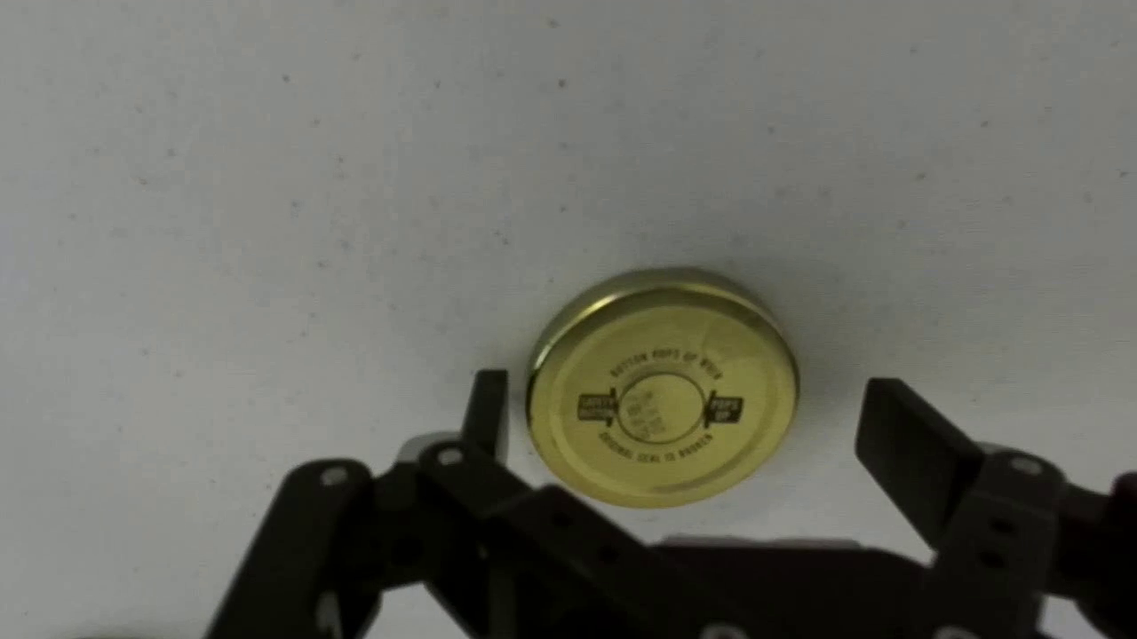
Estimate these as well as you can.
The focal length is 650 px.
> How wide is the gold metal jar lid from the gripper's point of view in cm?
around 6.4 cm
> Guess how far the gold metal jar lid is from the lens. In cm, please.
around 15.2 cm
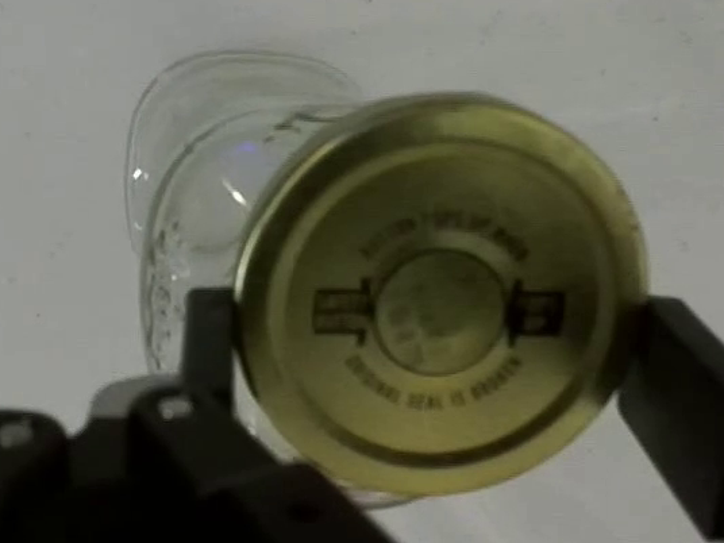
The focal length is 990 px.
> How wide is the gold-olive lid from the gripper's point of view in cm?
around 6.5 cm
> Guess how far the gold-olive lid is from the lens. In cm, please.
around 15.4 cm
